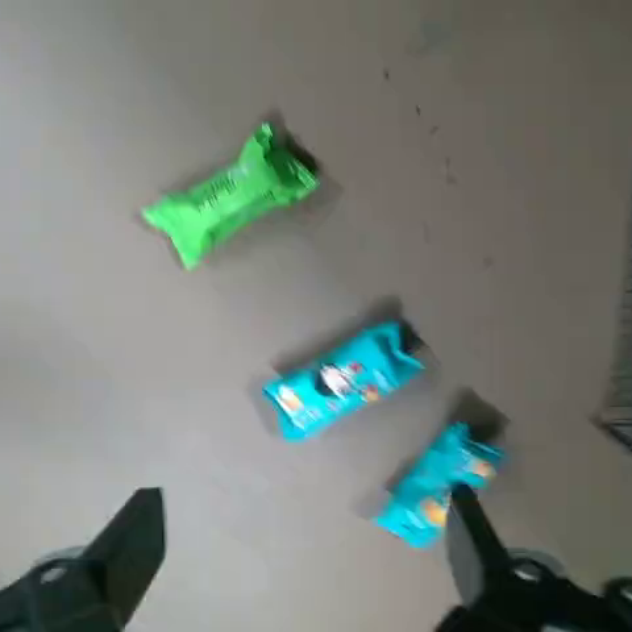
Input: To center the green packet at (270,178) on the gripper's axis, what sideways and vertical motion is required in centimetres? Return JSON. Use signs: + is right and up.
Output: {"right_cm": -4.2, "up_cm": 13.2}
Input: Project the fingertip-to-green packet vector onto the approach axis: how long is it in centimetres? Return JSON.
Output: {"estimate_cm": 23.9}
